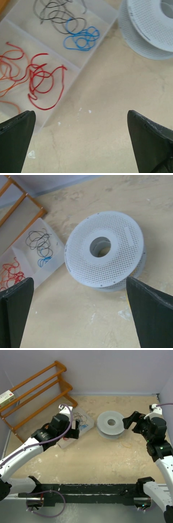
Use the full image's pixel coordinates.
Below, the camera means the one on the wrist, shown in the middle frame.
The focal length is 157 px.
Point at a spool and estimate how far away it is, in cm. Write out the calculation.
Position in the image: (113, 262)
Opposite edges: (65, 259), (144, 244)
Size in the image = sqrt((144 - 65)^2 + (259 - 244)^2) = 80 px
Physical size: about 19.5 cm
Depth = focal length * physical size / size in the image = 157 * 19.5 / 80 = 38.3 cm
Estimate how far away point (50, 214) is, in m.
0.595
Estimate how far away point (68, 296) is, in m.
0.451
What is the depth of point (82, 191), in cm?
55.9
